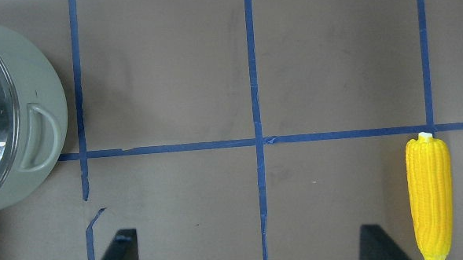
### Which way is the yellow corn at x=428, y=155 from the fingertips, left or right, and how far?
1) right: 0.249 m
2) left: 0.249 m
1) right: 0.249 m

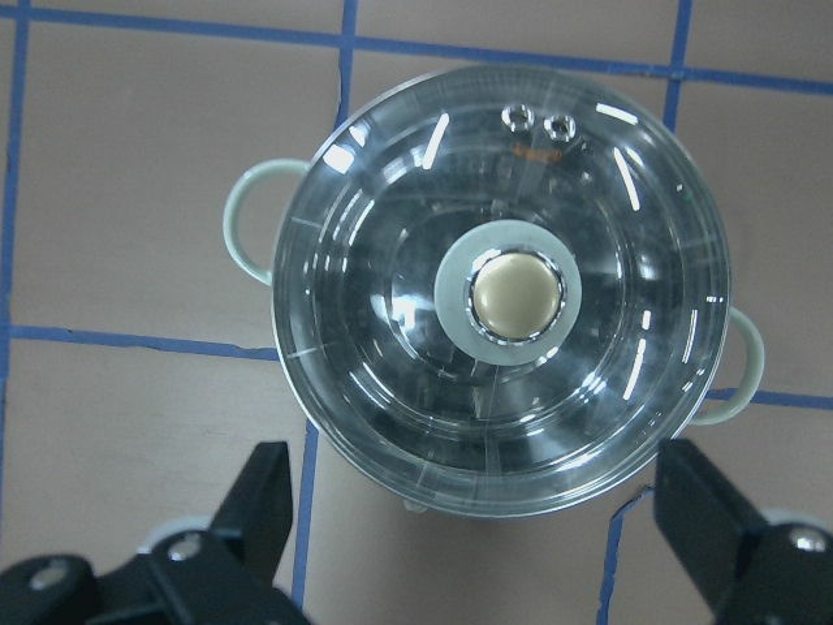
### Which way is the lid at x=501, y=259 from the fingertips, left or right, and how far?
Right: 0.018 m.

